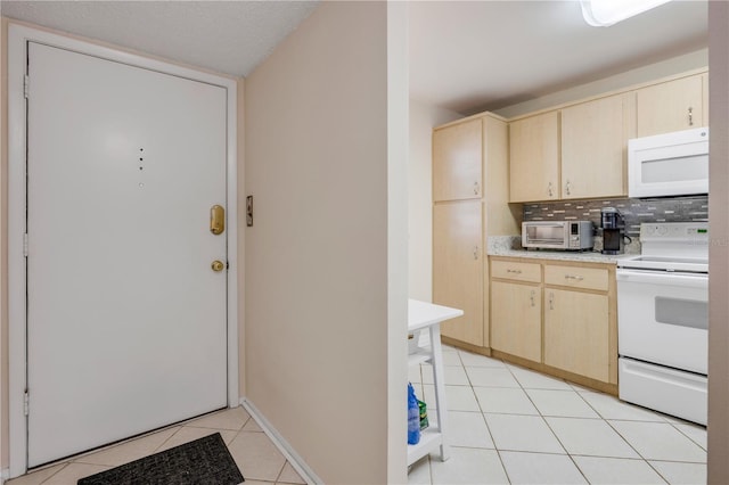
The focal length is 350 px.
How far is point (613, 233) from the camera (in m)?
2.703
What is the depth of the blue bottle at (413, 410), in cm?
160.8
